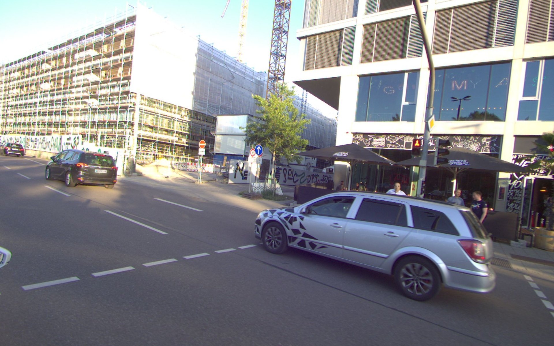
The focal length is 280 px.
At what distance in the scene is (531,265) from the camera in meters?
7.73

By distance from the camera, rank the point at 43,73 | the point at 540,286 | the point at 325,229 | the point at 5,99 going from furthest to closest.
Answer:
the point at 5,99 → the point at 43,73 → the point at 540,286 → the point at 325,229

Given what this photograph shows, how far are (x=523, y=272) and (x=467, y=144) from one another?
1039cm

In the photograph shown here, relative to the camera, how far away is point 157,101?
4460cm

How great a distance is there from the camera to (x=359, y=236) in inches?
187

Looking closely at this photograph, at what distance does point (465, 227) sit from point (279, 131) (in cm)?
1317

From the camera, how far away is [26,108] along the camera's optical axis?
66.2 metres

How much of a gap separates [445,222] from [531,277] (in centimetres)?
470

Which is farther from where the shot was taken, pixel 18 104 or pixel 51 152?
pixel 18 104

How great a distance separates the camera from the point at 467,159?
11.7 meters

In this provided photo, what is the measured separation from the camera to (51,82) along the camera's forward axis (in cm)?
5948

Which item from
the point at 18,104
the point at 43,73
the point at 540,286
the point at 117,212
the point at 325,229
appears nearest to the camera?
the point at 325,229

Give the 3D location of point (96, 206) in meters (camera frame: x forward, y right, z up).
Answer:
(8.53, -5.46, -0.74)

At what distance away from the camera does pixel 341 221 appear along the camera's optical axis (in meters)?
5.01

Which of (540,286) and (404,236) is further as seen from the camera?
(540,286)

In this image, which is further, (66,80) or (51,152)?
(66,80)

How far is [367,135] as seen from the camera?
18581 millimetres

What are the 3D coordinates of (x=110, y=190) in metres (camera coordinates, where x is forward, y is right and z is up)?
(13.15, -7.77, -0.44)

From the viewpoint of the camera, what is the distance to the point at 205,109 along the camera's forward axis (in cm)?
5036

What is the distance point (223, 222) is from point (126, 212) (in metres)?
2.78

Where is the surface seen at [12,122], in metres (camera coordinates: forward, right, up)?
(73.21, -68.26, 14.48)

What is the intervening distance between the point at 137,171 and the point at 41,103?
49.0 metres

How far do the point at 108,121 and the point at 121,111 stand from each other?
242 centimetres
